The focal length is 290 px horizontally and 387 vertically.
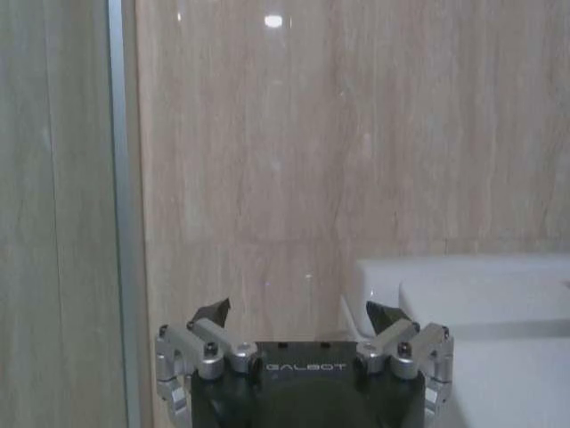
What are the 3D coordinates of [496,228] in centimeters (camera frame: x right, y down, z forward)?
(43.6, 1.0, 59.8)

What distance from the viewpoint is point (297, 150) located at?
58.8cm

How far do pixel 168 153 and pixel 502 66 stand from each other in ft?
2.274

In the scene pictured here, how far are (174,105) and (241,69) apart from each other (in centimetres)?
14.6

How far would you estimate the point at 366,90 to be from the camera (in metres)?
0.587

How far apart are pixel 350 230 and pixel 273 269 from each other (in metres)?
0.171

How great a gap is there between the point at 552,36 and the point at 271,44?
1.864 feet

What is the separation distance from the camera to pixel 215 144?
1.911 feet

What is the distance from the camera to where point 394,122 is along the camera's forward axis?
0.592m

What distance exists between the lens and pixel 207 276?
59.6 cm

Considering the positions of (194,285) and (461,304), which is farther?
(194,285)

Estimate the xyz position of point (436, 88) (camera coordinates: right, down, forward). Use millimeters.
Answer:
(306, -205, 587)

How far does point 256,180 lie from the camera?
587 millimetres

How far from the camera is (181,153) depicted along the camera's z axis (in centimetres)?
58.2

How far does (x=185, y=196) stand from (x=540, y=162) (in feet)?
2.405

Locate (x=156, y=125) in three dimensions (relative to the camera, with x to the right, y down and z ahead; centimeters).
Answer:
(-26.4, -14.6, 57.7)

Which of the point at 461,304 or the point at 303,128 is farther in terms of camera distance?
the point at 303,128

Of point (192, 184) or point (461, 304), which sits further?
point (192, 184)

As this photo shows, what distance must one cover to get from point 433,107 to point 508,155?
0.176m

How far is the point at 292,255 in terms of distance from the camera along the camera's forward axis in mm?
601

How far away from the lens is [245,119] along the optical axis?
582 mm
